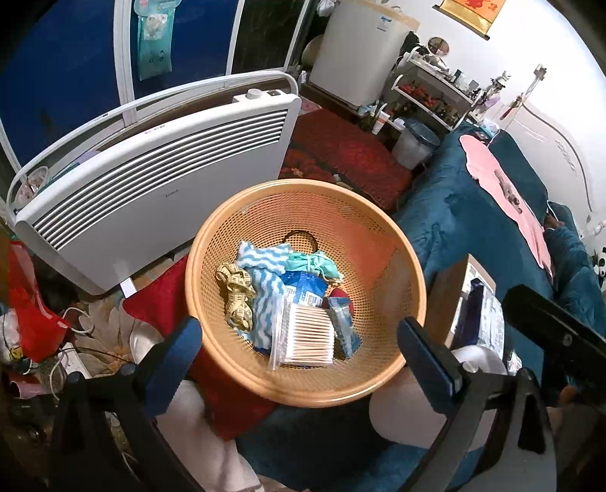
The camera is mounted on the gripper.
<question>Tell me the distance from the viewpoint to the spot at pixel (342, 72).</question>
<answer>Roughly 121.1 centimeters from the viewpoint.</answer>
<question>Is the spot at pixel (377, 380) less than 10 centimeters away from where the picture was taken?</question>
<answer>no</answer>
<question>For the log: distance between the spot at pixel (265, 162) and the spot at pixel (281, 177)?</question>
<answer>My estimate is 37.5 centimeters.</answer>
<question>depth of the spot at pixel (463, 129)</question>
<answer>That's 103.7 centimeters.</answer>
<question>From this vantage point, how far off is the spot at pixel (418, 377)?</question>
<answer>Around 7.9 centimeters.</answer>
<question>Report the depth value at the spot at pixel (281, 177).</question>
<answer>About 101.5 centimeters.</answer>
